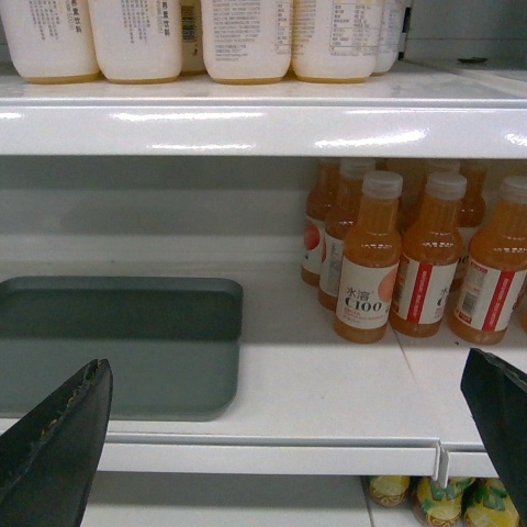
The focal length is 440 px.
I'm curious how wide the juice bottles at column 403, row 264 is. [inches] 2.4 in
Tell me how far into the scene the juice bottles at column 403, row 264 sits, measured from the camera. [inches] 19.9 in
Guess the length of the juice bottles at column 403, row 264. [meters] 0.202 m
